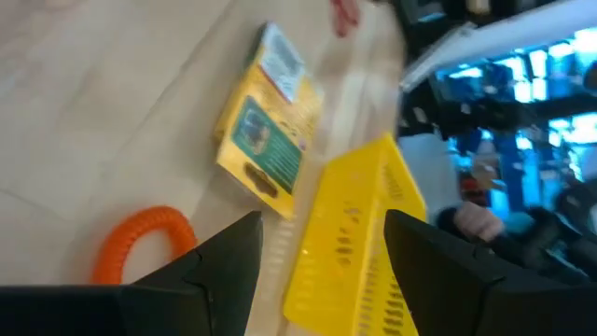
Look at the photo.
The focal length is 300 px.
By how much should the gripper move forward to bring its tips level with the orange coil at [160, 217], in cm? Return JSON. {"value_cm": 1.9}
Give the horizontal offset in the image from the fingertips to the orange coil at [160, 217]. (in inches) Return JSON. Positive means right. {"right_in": -2.8}
